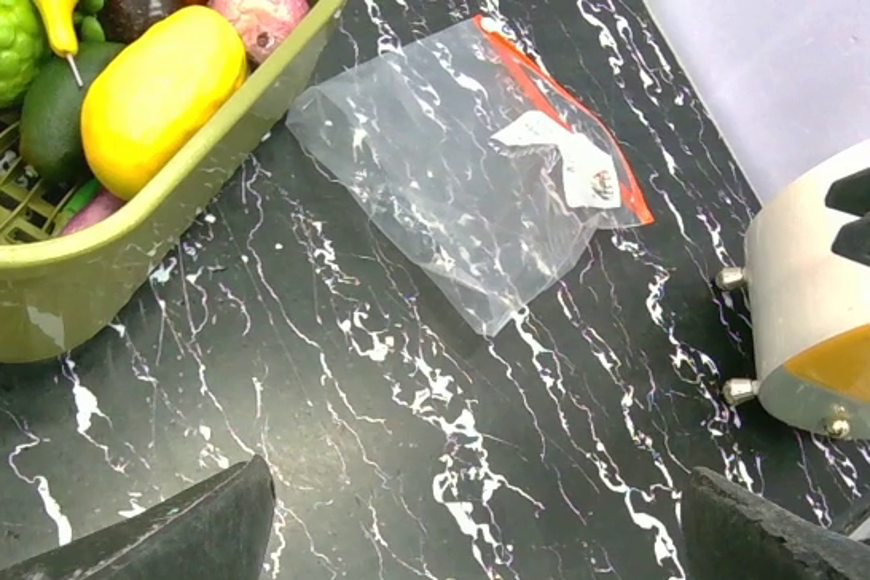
<question>Tell me the gap between the fingertips and the olive-green tub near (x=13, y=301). Reply in plain English.</question>
<answer>The fingertips are 25.8 cm from the olive-green tub.</answer>
